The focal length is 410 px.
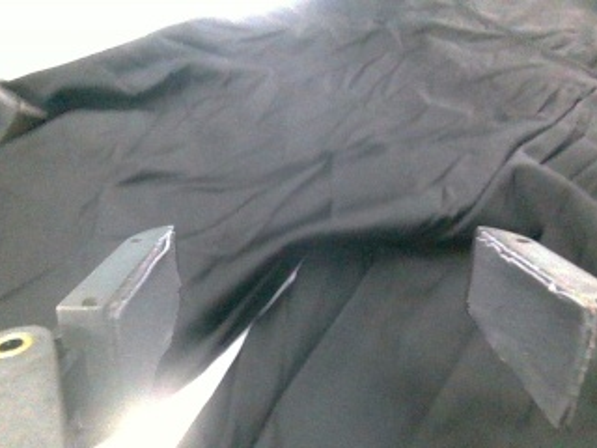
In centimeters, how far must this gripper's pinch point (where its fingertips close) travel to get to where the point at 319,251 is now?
4.7

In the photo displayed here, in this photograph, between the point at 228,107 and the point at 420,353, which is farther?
the point at 228,107

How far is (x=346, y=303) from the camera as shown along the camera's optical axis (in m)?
0.147

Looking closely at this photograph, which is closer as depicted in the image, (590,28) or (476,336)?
(476,336)

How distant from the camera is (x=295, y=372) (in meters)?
0.133

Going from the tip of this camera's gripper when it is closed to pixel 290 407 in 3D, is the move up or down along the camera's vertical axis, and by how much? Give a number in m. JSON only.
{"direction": "down", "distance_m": 0.051}

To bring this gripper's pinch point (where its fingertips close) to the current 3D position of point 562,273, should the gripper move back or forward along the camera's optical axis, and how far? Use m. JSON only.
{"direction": "back", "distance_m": 0.037}

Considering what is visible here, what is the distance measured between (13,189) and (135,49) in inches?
4.22

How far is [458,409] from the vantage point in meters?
0.125

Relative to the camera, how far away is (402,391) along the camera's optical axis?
0.128 m

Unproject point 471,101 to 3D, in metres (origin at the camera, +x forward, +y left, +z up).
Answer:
(0.211, -0.089, 0.063)

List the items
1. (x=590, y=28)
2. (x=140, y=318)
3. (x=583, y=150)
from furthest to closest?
(x=590, y=28) → (x=583, y=150) → (x=140, y=318)

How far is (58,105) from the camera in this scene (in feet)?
0.693

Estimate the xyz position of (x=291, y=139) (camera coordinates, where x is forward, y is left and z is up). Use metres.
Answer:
(0.198, 0.003, 0.041)

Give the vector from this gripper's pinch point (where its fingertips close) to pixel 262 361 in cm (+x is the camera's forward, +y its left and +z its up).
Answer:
(2.2, 1.8, -3.9)

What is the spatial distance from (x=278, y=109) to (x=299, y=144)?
2.9cm

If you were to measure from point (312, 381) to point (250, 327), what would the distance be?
0.028 meters

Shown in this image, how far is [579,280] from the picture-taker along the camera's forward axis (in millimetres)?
73

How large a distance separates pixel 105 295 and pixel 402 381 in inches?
3.90

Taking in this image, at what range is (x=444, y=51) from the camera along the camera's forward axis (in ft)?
0.783

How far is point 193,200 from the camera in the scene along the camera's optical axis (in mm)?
177

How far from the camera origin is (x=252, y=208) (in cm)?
17.3

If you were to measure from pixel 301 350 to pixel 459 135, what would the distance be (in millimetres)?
129

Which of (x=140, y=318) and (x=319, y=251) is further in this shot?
(x=319, y=251)

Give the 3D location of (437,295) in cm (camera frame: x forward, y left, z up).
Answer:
(14.7, -5.0, -2.6)

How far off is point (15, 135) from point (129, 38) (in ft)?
0.345

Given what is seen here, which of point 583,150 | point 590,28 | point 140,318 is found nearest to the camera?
point 140,318
